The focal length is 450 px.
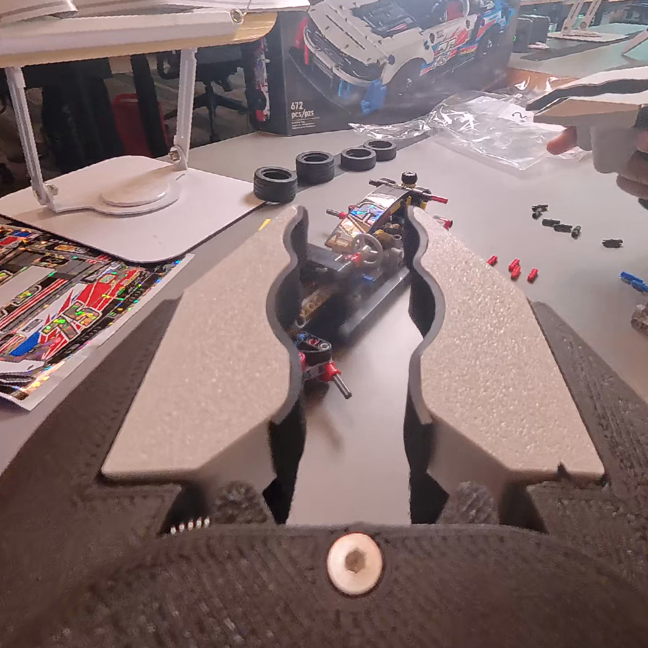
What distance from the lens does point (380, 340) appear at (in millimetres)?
297

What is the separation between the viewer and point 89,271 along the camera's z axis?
36.2 centimetres

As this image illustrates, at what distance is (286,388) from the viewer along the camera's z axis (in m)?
0.079

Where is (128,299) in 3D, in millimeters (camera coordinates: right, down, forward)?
(-137, -22, 335)

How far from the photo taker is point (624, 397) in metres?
0.073

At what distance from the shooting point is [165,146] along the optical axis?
200.2 cm

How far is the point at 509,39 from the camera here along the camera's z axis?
630 millimetres

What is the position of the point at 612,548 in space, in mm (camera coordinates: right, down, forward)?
(36, 27, 58)

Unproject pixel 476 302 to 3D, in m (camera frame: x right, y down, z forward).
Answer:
(0.032, -0.005, 0.093)

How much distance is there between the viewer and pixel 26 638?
5.3 centimetres

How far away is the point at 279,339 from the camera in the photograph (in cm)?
8.7

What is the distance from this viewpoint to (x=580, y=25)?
3.596 feet
